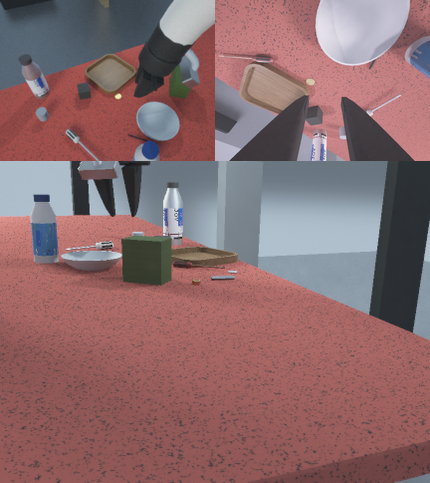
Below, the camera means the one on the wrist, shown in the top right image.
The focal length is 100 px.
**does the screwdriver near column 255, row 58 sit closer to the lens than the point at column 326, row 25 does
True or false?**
false

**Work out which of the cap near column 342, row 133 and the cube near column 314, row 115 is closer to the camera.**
the cube

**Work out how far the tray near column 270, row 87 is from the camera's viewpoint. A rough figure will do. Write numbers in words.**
two hundred forty millimetres

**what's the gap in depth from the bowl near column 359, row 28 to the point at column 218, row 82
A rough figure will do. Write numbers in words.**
one thousand three hundred fifteen millimetres

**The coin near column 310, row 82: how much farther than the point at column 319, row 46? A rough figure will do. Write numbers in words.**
forty-eight millimetres

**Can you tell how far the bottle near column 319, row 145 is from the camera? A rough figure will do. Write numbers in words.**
three hundred fifteen millimetres

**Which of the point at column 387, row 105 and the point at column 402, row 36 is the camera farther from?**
the point at column 387, row 105

